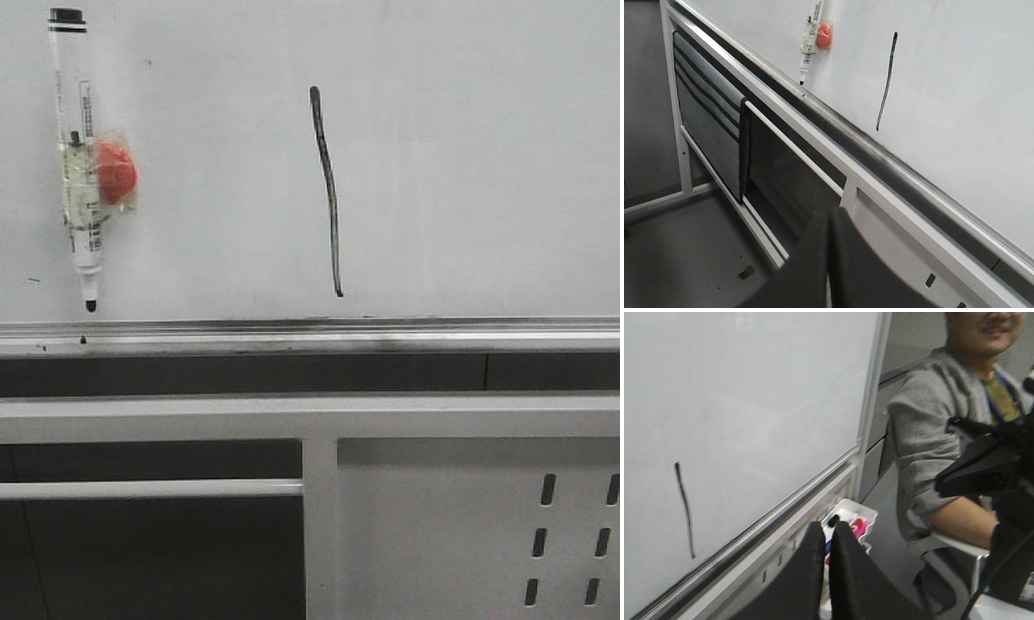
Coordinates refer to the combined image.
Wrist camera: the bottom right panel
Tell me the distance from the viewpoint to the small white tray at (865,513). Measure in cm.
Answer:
70.7 centimetres
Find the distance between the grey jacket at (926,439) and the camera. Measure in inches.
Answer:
26.2 inches
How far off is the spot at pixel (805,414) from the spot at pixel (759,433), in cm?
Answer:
10.2 centimetres
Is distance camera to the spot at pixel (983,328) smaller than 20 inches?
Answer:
No
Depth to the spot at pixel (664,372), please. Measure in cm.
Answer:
22.4 centimetres
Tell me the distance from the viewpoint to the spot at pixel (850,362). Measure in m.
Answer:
0.516 metres
